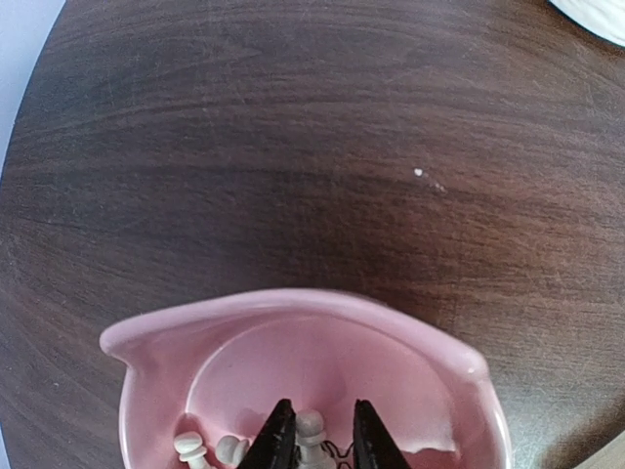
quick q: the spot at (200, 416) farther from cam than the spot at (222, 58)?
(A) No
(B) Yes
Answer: A
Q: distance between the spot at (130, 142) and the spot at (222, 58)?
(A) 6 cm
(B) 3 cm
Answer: A
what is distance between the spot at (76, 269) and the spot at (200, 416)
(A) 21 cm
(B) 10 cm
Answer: B
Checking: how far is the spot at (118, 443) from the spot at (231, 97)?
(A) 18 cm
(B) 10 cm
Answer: A
